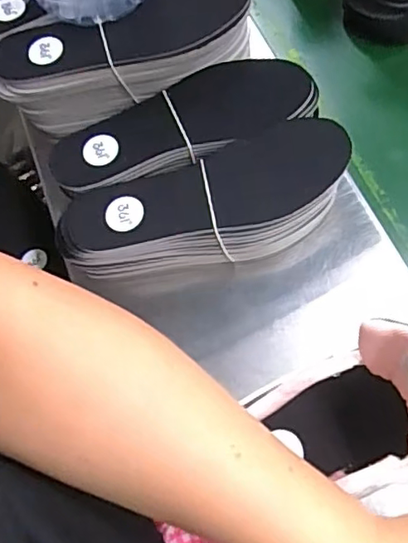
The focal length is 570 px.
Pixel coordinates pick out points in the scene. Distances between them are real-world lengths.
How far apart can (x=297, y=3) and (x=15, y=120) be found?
0.74m

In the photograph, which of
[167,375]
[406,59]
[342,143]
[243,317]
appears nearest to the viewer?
[167,375]

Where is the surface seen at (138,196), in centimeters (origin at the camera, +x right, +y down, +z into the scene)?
(-4.7, -5.6, 42.1)

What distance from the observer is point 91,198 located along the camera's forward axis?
43.0 centimetres

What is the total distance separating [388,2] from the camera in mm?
472

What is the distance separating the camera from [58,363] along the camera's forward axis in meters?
0.24

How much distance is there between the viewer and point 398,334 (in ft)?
0.91

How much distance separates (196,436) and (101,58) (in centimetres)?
30.6

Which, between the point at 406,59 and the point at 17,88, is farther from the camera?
the point at 406,59

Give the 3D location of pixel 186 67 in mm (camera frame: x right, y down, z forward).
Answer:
(-15, -162, 437)

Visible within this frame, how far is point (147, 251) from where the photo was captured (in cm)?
42.2

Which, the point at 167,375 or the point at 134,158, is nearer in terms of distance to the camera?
the point at 167,375

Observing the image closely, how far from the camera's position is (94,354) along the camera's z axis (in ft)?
0.79

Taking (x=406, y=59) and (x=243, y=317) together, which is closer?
(x=243, y=317)

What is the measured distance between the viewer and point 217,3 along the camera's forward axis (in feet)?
1.37

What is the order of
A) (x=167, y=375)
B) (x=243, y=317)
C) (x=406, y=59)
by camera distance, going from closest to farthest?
1. (x=167, y=375)
2. (x=243, y=317)
3. (x=406, y=59)

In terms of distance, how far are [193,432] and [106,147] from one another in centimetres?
26.5

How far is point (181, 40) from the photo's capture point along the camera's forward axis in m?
0.42

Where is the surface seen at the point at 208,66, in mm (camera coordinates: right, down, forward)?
(3, -166, 446)

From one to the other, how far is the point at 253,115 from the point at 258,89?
2.6cm

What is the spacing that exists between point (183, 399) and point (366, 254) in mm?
231

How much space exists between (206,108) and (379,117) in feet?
0.56

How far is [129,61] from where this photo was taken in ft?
1.39
